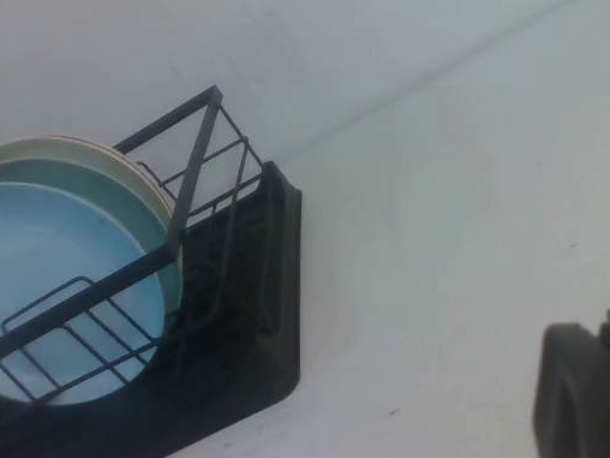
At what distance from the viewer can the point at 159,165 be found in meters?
0.794

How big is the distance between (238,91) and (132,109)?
0.117 meters

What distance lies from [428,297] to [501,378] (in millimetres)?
100

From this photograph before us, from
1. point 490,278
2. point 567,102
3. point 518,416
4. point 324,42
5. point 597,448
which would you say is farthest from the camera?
point 324,42

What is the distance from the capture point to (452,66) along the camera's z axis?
76.6 centimetres

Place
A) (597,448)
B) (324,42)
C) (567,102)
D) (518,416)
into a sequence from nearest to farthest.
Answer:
(597,448), (518,416), (567,102), (324,42)

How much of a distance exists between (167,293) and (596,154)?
309 mm

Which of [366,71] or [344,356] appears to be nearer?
[344,356]

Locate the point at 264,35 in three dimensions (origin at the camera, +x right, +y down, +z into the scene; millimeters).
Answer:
(-41, -200, 753)

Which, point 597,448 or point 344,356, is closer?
point 597,448

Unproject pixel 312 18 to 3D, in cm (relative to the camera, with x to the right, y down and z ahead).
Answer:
(0.8, -21.5, 74.5)

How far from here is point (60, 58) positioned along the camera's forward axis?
76.3 centimetres

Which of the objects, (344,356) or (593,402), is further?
(344,356)

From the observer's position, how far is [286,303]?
0.534m

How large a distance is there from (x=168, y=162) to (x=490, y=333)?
1.570 ft

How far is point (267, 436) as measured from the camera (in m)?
0.450

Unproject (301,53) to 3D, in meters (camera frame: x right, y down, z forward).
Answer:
(-0.003, -0.184, 0.763)

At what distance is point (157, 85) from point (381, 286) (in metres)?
0.393

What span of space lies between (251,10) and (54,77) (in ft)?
0.724

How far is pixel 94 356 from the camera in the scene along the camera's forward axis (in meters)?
0.497

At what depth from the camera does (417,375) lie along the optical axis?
0.415m

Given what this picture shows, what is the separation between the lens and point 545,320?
0.392 m

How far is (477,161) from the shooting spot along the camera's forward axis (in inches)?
22.66
